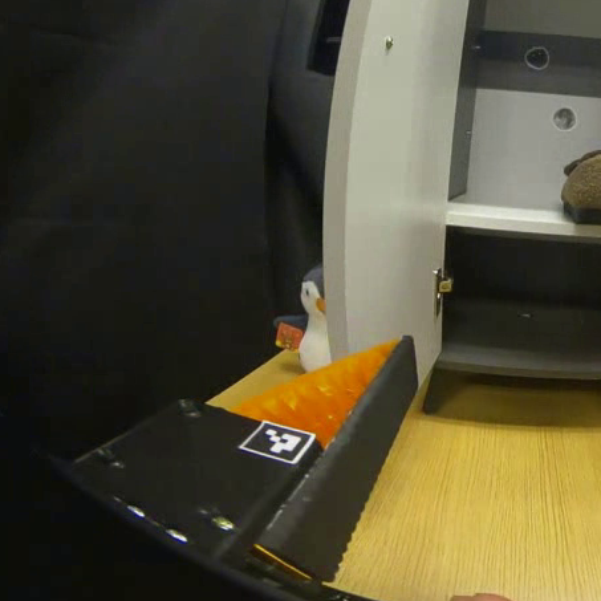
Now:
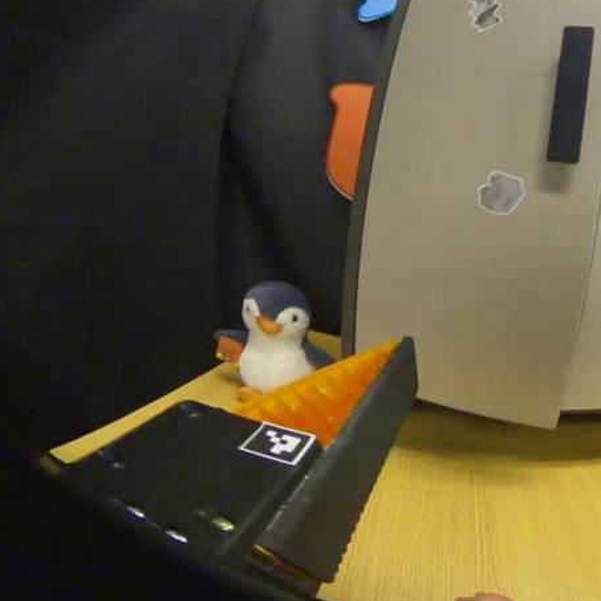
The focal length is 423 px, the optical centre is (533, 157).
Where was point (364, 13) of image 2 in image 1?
out of view
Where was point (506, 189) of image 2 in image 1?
moved
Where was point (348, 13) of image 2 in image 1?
out of view
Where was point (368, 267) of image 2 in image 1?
moved
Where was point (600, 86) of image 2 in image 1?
moved
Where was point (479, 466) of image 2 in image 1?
[552, 437]
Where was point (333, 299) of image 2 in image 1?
hidden
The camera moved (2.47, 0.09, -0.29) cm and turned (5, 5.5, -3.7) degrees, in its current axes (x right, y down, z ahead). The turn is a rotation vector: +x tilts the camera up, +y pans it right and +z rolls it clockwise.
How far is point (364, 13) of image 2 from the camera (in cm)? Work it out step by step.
In image 1: out of view, so can't triangulate
Depth by eye ≈ 92.5 cm
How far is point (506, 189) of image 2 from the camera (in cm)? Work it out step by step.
In image 1: it moved, so can't triangulate
Depth by eye ≈ 38.1 cm
